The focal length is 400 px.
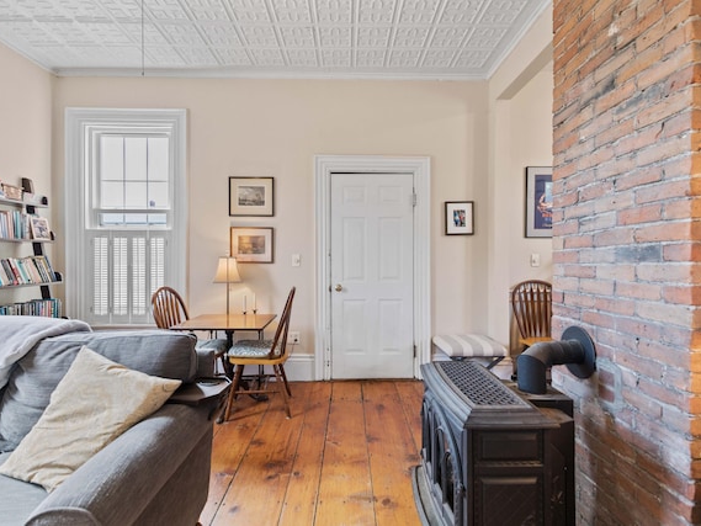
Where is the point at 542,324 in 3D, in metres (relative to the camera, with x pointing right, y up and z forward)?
(1.75, -0.56, 3.68)

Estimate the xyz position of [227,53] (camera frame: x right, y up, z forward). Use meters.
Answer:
(-1.05, 1.78, 3.37)

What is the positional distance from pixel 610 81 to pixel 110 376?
220 centimetres

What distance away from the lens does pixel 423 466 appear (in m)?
2.07

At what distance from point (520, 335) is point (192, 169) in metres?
3.39

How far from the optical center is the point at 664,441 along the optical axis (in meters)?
1.33

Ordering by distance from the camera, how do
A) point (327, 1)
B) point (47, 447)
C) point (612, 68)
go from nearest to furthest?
point (47, 447)
point (612, 68)
point (327, 1)

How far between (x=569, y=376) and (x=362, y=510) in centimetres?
116

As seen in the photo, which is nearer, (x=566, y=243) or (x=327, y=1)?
(x=566, y=243)

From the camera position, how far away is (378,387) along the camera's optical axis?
11.8 feet

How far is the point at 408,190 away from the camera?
375cm

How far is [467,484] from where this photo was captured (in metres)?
1.38

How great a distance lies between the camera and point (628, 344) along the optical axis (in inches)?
59.0

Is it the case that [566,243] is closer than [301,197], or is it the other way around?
[566,243]

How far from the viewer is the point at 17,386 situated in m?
1.52

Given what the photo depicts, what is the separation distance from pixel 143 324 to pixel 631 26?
398 cm

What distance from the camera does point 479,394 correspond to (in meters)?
1.54

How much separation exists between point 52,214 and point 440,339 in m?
3.74

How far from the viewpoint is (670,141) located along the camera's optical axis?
132 centimetres

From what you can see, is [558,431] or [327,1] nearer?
[558,431]

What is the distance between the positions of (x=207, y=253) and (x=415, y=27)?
2.58 meters

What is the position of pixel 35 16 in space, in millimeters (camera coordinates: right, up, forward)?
(-2291, 1790, 2857)

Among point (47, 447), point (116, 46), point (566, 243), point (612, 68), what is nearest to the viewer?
point (47, 447)
